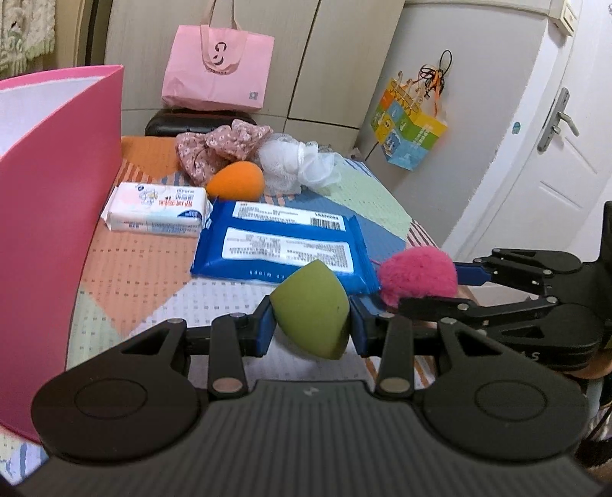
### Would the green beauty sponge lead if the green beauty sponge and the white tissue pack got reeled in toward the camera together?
Yes.

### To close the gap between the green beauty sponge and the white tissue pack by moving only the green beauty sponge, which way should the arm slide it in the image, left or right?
Left.

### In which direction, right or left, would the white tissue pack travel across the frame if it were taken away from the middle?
Left.

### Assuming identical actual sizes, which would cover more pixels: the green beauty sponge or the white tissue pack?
The green beauty sponge.

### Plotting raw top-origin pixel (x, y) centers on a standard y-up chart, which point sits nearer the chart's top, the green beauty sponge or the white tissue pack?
The green beauty sponge.

